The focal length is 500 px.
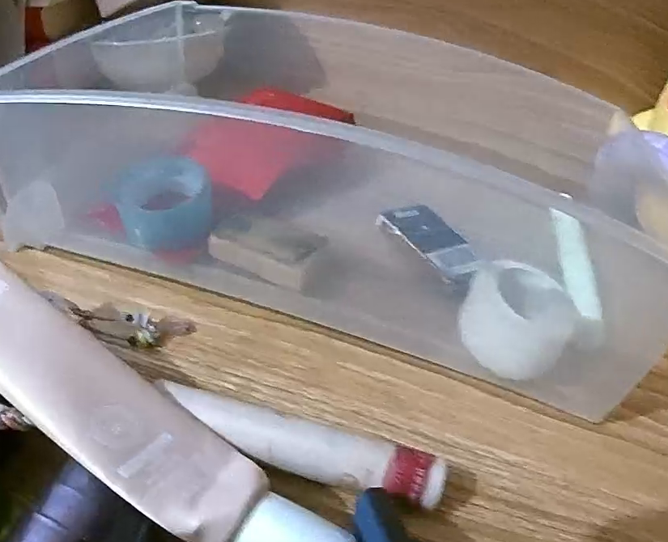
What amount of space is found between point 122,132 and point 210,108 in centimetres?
3.2

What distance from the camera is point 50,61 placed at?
17.7cm

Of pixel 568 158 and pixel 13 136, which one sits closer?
pixel 13 136

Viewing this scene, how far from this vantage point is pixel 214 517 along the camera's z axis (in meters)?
0.093

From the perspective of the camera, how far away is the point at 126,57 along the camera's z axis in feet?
0.751

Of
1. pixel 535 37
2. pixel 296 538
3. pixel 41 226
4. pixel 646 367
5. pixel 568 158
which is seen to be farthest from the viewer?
pixel 535 37

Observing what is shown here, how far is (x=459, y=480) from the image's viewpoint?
13.6 centimetres

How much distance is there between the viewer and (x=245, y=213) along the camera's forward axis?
15.1cm

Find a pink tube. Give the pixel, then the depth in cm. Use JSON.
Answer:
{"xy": [95, 408], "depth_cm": 10.5}

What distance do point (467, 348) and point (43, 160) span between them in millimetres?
160

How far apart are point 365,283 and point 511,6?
0.896ft

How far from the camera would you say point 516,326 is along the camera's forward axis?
14.7 cm

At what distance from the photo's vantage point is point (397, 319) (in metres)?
0.161

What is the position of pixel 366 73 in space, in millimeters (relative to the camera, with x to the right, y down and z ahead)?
(21, -111, 263)

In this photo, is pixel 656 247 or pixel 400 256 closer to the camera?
pixel 656 247

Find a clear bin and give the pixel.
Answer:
[265,121]

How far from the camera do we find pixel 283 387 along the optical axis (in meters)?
0.153

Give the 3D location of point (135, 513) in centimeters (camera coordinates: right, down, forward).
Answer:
(-4.1, 4.9, 8.9)

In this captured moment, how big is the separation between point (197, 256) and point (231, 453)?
0.268 feet
